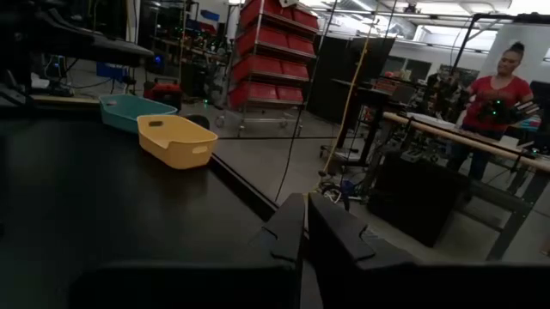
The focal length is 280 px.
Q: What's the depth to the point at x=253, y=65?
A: 337.9 cm from the camera.
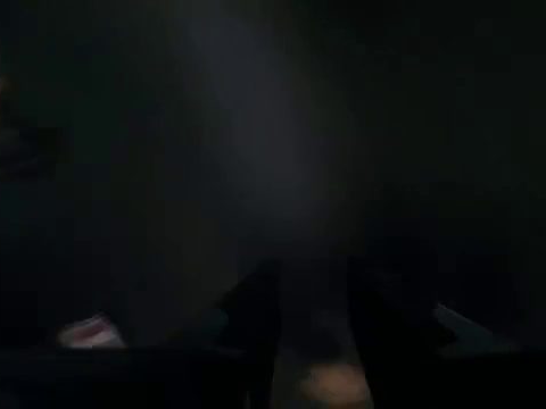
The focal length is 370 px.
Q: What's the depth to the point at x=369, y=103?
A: 14.7 cm from the camera.
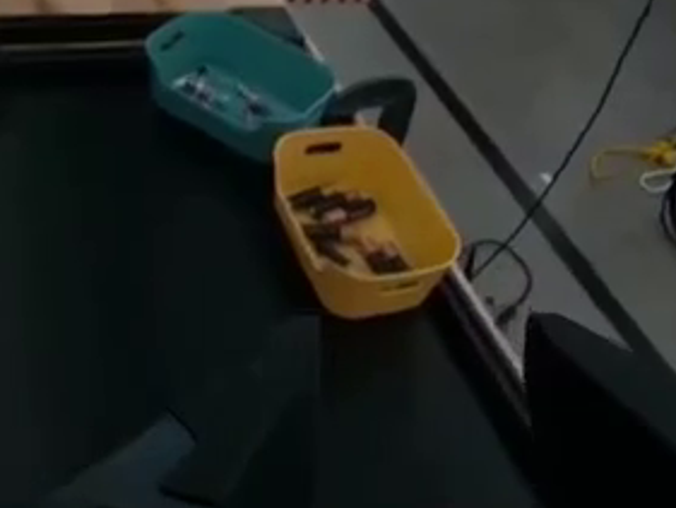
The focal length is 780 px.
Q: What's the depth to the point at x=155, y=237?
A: 58.0 cm from the camera.
